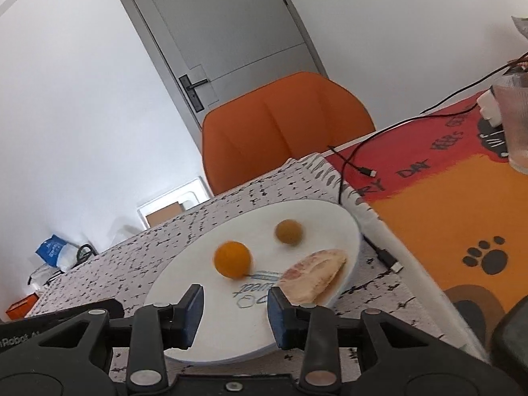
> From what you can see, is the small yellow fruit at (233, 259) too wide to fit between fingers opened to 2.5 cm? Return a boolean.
True
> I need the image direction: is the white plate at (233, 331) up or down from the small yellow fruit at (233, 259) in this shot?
Down
